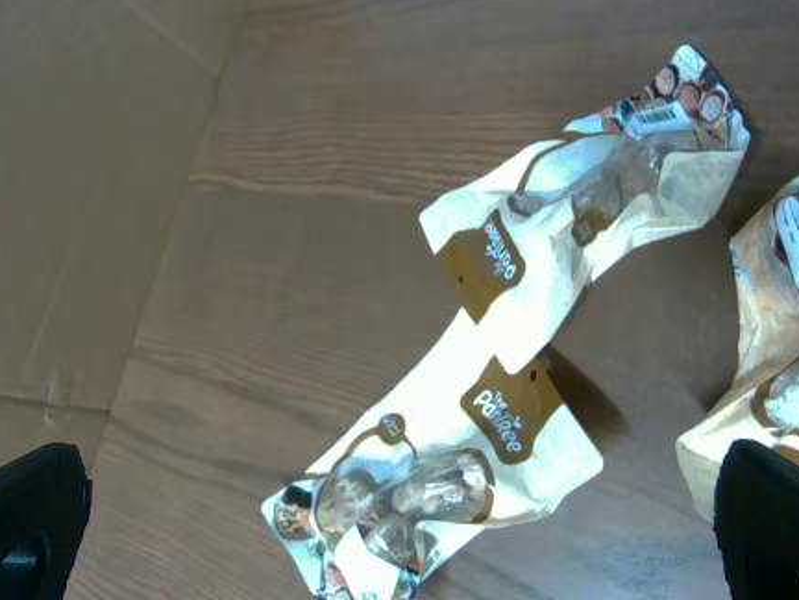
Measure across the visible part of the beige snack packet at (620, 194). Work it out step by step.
Real size ≈ 20.8 cm
Edge pixels: (459, 295), (743, 118)
Apparent size = sqrt((743 - 459)^2 + (295 - 118)^2) = 335 px
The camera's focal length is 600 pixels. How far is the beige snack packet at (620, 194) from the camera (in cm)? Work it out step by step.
Depth = focal length * real size / apparent size = 600 * 20.8 / 335 = 37.3 cm
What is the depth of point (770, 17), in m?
0.403
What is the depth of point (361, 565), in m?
0.382
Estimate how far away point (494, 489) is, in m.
0.366
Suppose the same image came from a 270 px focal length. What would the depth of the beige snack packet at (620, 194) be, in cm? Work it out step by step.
Depth = focal length * real size / apparent size = 270 * 20.8 / 335 = 16.8 cm
